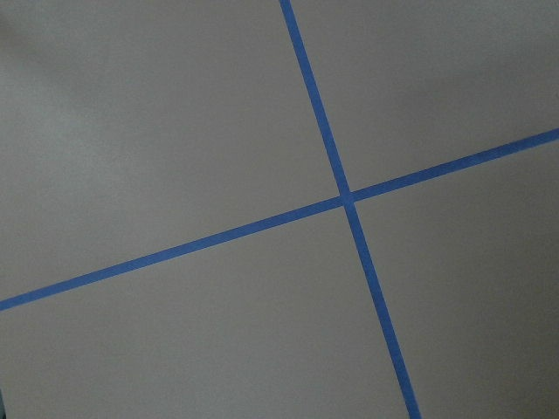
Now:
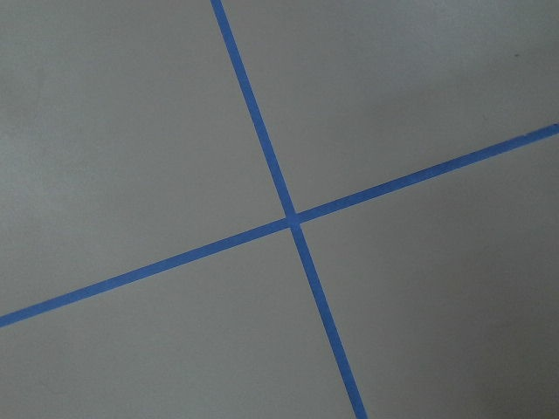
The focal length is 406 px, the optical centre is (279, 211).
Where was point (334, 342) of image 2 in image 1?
[384, 322]
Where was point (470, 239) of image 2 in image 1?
[534, 224]
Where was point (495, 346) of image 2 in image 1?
[555, 336]
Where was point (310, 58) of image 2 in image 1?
[371, 32]
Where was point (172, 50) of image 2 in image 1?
[231, 25]
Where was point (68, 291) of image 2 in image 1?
[128, 260]
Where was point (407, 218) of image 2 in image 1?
[467, 200]
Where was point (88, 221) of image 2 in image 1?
[148, 193]
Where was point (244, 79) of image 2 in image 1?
[303, 55]
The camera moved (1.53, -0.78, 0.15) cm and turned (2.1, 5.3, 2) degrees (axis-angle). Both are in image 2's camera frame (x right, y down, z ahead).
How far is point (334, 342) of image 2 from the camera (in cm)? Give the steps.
Same point in image 1: (384, 322)
Lens distortion: small
Without the rotation = (384, 322) rotated by (-2.1, -5.3, -2) degrees = (350, 333)
Shift in x = 350 - 334 = 16 px
Pixels from centre = 350 - 279 = 71 px
Depth = (focal length · move right - pixels from centre · move ahead) / shift = (406 · 1.53 - 71 · 0.15) / 16 = (621.18 - 10.65) / 16 = 610.53 / 16 = 38.2 cm
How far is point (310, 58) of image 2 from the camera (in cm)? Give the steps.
Same point in image 1: (371, 32)
Lens distortion: small
Without the rotation = (371, 32) rotated by (-2.1, -5.3, -2) degrees = (325, 50)
Shift in x = 325 - 310 = 15 px
Pixels from centre = 325 - 279 = 46 px
Depth = (focal length · move right - pixels from centre · move ahead) / shift = (406 · 1.53 - 46 · 0.15) / 15 = (621.18 - 6.9) / 15 = 614.28 / 15 = 41.0 cm
